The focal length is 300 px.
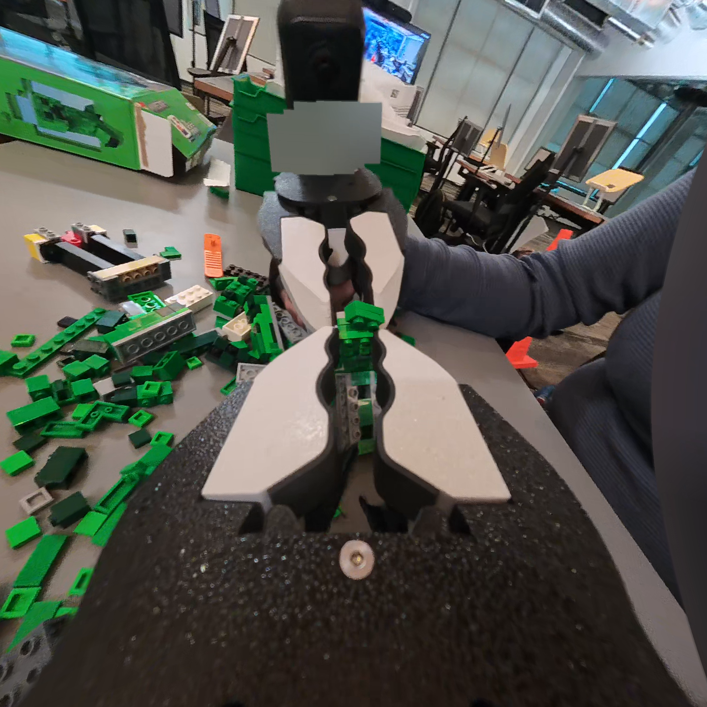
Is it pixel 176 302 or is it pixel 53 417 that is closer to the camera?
pixel 53 417

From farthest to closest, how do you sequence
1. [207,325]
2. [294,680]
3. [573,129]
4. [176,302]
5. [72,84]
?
[573,129] → [72,84] → [207,325] → [176,302] → [294,680]

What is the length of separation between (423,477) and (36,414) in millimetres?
180

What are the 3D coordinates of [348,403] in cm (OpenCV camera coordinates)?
(-0.3, 2.8, 16.8)

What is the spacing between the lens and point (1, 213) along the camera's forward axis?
0.247 meters

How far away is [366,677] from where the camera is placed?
3.8cm

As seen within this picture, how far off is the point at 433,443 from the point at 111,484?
0.489 feet

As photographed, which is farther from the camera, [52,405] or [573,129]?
[573,129]

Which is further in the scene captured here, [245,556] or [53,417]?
[53,417]

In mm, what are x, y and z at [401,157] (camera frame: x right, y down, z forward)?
(74, -299, 454)

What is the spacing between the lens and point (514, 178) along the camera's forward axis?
3105 mm

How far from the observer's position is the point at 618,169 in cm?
246.0

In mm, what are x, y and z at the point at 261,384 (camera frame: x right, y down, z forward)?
(-29, 10, 93)

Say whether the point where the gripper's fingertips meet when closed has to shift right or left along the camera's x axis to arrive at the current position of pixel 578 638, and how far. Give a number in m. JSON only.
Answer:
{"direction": "right", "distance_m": 0.031}

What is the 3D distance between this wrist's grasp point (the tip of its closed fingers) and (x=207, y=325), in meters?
0.142

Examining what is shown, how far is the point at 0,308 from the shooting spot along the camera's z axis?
7.22 inches

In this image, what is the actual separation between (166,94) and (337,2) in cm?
46.5

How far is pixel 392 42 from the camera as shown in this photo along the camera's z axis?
14.542 feet

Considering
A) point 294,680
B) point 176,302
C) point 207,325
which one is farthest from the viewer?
point 207,325

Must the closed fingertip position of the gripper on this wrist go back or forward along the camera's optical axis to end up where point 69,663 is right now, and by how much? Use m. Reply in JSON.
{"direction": "back", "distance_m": 0.102}

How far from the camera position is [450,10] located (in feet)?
16.060

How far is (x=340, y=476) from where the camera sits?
16.7cm

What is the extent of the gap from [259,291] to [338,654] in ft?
0.875

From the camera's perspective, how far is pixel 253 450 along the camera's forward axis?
0.238ft

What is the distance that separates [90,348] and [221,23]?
404.5cm

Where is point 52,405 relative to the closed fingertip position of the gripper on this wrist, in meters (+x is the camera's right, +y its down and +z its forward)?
(-0.147, 0.035, 0.000)

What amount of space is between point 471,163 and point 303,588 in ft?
14.860
